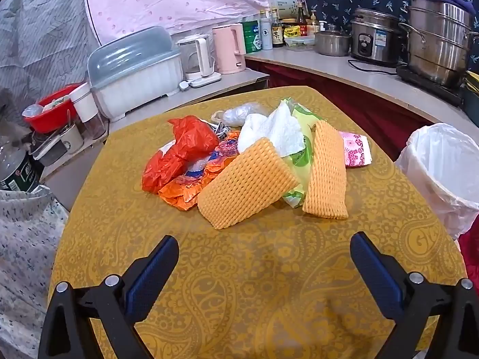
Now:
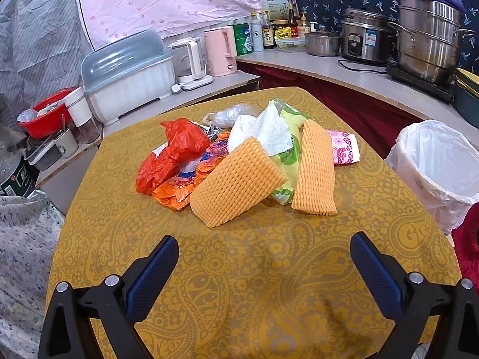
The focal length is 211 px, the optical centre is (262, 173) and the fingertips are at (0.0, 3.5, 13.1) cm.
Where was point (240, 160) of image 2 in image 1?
[251, 161]
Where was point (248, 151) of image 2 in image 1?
[260, 152]
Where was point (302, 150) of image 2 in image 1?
[314, 152]
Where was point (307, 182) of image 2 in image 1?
[318, 184]
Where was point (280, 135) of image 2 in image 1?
[292, 135]
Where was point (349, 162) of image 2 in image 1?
[360, 165]
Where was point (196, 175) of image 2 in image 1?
[204, 175]
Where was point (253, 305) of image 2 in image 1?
[260, 310]
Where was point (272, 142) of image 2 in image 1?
[284, 142]
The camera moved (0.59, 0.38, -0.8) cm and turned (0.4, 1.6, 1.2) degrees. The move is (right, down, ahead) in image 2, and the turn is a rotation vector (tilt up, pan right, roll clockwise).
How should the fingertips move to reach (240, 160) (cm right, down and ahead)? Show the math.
Same point in image 1: (251, 161)
Lens distortion: small
With the camera's turn undone = (251, 161) rotated by (-0.4, -1.6, -1.2) degrees = (245, 163)
Shift in x = 245 - 240 = 5 px, too small to triangulate
Depth: about 22.5 cm
Right of the camera = (x - centre x) * depth / focal length = (240 - 262) * 22.5 / 211 = -2.3 cm
Down from the camera = (y - centre y) * depth / focal length = (160 - 173) * 22.5 / 211 = -1.4 cm
Offset = (right, down, depth) - fingertips = (-2.3, -1.4, 22.5) - (0.0, 3.5, 13.1) = (-2.3, -4.9, 9.4) cm
Between the fingers? no
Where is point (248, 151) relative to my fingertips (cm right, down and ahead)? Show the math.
Same point in image 1: (260, 152)
Lens distortion: small
With the camera's turn undone = (260, 152) rotated by (-0.4, -1.6, -1.2) degrees = (254, 154)
Shift in x = 254 - 248 = 6 px, too small to triangulate
Depth: about 21.9 cm
Right of the camera = (x - centre x) * depth / focal length = (248 - 262) * 21.9 / 211 = -1.5 cm
Down from the camera = (y - centre y) * depth / focal length = (151 - 173) * 21.9 / 211 = -2.3 cm
Offset = (right, down, depth) - fingertips = (-1.5, -2.3, 21.9) - (0.0, 3.5, 13.1) = (-1.5, -5.8, 8.8) cm
Between the fingers? no
